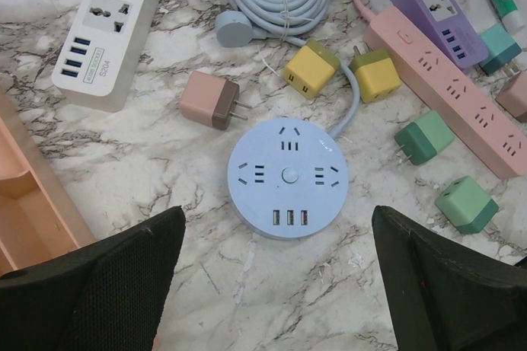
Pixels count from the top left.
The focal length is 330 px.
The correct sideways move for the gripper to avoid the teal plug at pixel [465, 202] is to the left.
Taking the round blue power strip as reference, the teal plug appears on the right side in the photo.
